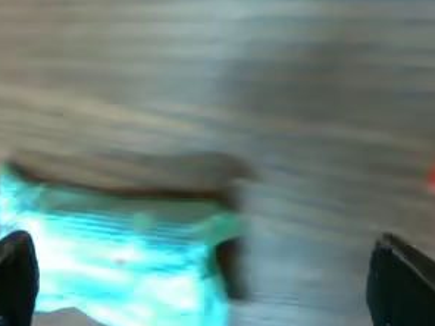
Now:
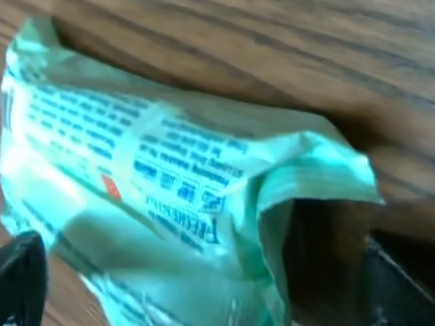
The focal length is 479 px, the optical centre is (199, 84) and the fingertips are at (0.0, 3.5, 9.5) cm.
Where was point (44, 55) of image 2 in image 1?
[25, 192]
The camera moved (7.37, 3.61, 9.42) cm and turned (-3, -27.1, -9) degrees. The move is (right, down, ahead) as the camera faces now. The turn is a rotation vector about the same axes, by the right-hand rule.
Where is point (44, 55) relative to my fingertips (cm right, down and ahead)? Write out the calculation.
Same point in image 1: (25, 192)
Lens distortion: small
With the camera's turn undone = (25, 192) rotated by (3, 27.1, 9) degrees = (247, 151)
Disparity in x = 247 − 44 = 203 px
Pixels from centre = 247 − 199 = 48 px
Depth = (focal length × move right − pixels from centre × move ahead) / disparity = (479 × 7.37 − 48 × 9.42) / 203 = (3530.23 − 452.16) / 203 = 3078.07 / 203 = 15.2 cm
Right of the camera = (x − centre x) × depth / focal length = (44 − 199) × 15.2 / 479 = -4.9 cm
Down from the camera = (y − centre y) × depth / focal length = (55 − 84) × 15.2 / 479 = -0.9 cm
From the fingertips = (right, down, depth) − fingertips = (-4.9, -0.9, 15.2) − (0.0, 3.5, 9.5) = (-4.9, -4.4, 5.7) cm
Between the fingers? no
